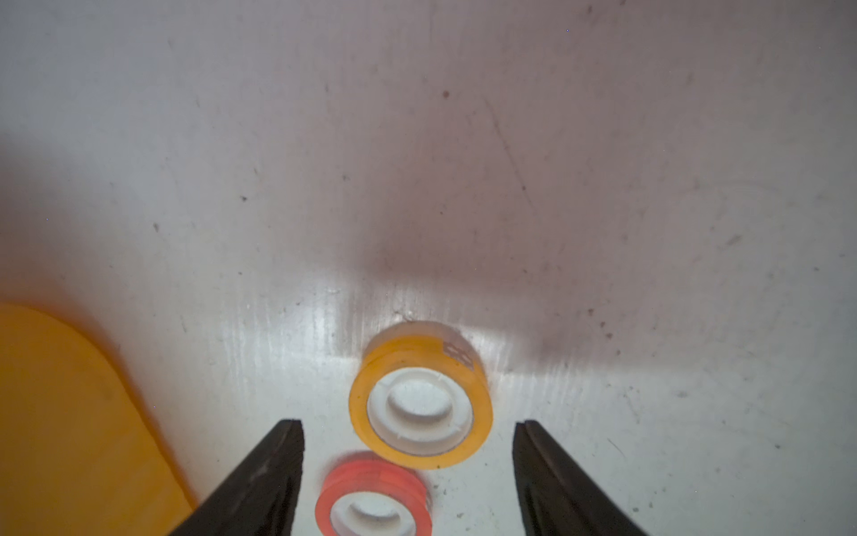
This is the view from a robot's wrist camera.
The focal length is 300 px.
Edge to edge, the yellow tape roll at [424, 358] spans 53 millimeters.
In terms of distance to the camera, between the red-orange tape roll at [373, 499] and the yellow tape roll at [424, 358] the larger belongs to the red-orange tape roll.
